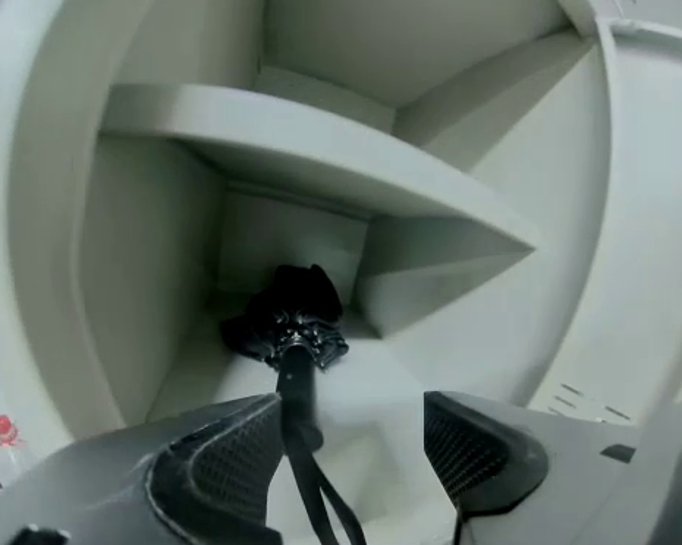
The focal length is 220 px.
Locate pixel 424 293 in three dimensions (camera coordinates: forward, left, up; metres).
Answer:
(0.286, -0.113, -0.028)

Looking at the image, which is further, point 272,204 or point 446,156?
point 272,204

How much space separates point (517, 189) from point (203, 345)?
38.6 centimetres

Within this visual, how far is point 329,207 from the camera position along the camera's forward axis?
1.385 ft

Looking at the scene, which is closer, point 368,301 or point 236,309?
point 236,309

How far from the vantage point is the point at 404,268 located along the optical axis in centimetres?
33.8

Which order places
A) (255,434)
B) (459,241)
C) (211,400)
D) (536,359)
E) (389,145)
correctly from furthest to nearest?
(459,241) > (211,400) > (536,359) > (389,145) > (255,434)

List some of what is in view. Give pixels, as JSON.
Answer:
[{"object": "locker", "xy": [137, 282]}]

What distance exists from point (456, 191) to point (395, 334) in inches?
10.35

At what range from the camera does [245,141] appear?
78 mm

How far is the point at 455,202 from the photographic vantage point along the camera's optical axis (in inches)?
4.53

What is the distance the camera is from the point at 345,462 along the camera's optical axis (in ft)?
0.45

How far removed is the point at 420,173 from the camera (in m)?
0.10

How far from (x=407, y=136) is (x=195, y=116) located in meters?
0.41

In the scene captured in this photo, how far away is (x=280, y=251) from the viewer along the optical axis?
0.43m

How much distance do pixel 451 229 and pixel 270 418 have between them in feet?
0.89

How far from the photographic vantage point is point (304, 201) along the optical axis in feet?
1.33

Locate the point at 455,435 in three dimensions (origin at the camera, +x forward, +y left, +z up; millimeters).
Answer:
(57, -38, -54)
